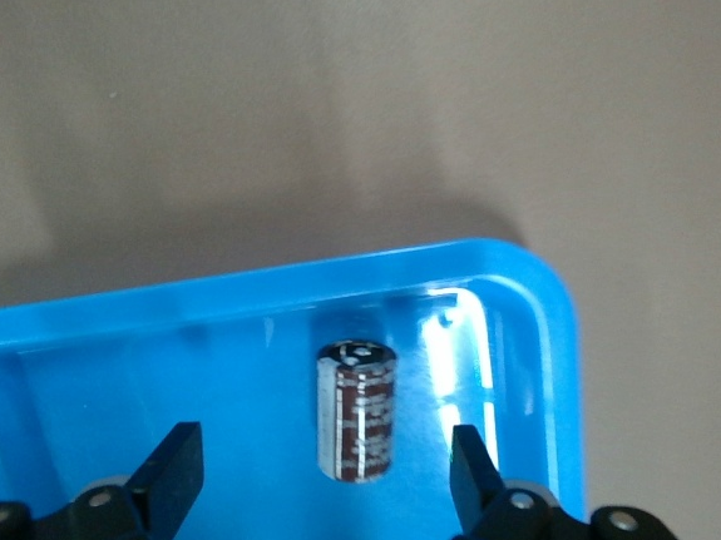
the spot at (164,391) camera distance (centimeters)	20.0
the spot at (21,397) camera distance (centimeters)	20.0
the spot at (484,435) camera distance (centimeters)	20.6
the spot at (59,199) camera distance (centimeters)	18.5
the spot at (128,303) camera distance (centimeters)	16.1
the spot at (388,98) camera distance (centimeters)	17.8
